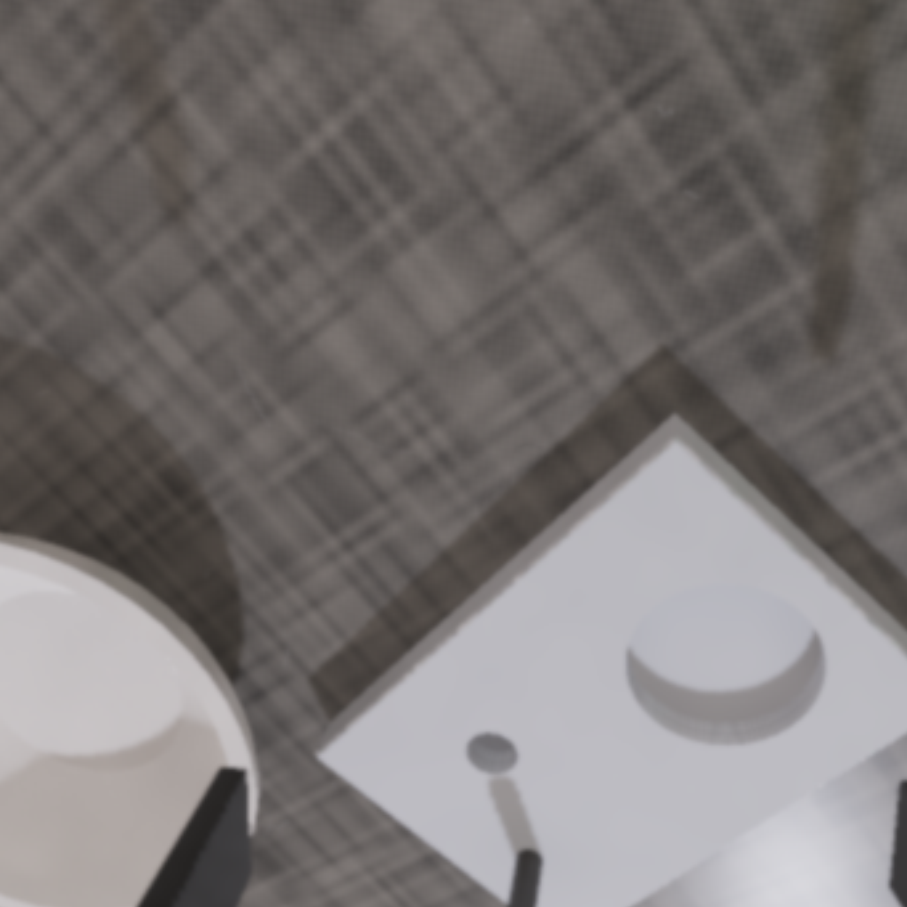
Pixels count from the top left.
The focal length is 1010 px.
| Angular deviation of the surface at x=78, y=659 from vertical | 90° |
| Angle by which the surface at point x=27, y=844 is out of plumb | 41° |
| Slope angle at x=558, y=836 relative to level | 0° |
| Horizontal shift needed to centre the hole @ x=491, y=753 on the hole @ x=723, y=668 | 4cm |
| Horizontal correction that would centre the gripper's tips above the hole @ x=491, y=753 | 3cm |
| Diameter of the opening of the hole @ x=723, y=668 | 3cm |
